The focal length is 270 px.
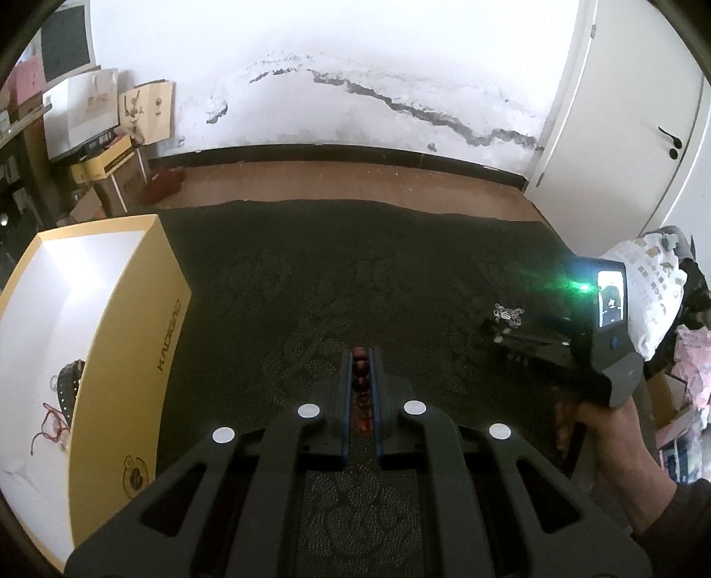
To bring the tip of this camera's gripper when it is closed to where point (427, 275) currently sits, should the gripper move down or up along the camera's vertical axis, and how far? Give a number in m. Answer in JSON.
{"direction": "up", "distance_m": 0.050}

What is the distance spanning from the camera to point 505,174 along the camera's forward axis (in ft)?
5.037

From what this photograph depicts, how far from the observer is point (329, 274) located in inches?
11.96

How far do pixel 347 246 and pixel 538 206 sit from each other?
172.3 cm

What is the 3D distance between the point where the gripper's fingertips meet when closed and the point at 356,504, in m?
0.134

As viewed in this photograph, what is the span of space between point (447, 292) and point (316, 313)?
15.3cm

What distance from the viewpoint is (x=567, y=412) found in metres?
0.177

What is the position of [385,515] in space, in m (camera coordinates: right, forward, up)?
(0.022, 0.156, -0.175)

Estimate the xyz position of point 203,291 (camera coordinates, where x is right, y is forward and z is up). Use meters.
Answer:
(-0.167, 0.266, -0.004)

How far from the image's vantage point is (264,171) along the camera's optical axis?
4.251 ft

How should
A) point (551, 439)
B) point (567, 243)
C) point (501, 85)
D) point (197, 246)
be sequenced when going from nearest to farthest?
1. point (551, 439)
2. point (197, 246)
3. point (501, 85)
4. point (567, 243)

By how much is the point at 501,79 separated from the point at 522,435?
169.9 cm

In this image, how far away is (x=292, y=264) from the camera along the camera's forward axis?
307mm

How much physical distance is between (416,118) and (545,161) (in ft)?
2.941

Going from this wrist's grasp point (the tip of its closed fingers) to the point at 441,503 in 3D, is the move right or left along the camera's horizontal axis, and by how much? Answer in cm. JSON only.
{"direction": "right", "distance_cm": 1.9}

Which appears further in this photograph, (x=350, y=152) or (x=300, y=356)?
(x=350, y=152)

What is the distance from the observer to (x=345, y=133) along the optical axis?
51.45 inches

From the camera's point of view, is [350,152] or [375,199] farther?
[350,152]

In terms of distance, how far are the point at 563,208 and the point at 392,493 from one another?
68.54 inches

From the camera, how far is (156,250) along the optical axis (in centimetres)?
17.9

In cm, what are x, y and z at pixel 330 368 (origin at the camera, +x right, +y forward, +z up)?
(-2.3, 23.4, -7.1)

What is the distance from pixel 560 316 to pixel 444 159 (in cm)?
142.9

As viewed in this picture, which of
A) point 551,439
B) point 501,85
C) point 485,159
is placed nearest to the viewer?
point 551,439

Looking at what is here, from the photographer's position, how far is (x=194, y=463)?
0.051m

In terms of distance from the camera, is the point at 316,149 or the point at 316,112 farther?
the point at 316,149

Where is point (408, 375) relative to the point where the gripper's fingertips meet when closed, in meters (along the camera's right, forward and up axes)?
(0.048, 0.107, -0.044)

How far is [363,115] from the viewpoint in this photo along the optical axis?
123.5 centimetres
